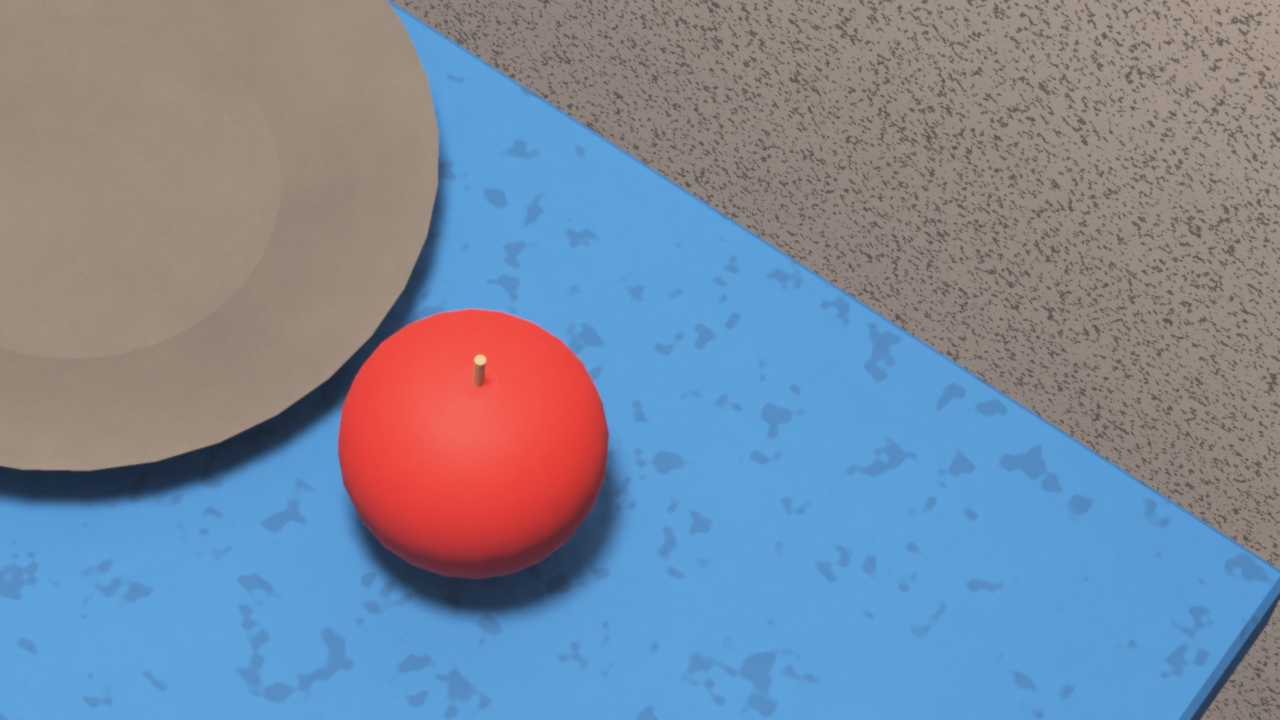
<question>distance from camera to pixel <170, 27>? Report lengths in cm. Number only.</question>
<answer>96.1</answer>
<question>What's the depth of pixel <23, 414> in this frame? Report lengths in cm. Number only.</question>
<answer>89.5</answer>
<question>Find the distance between pixel <94, 235> and the camera. Report lengths in cm. Number only.</question>
<answer>93.0</answer>
<question>Compare pixel <341, 327> with pixel <1242, 12>: which one is closer to the camera?</question>
<answer>pixel <341, 327></answer>
<question>what is distance between pixel <23, 414> and pixel <94, 235>
Report lengths in cm. Number only.</question>
<answer>5.6</answer>
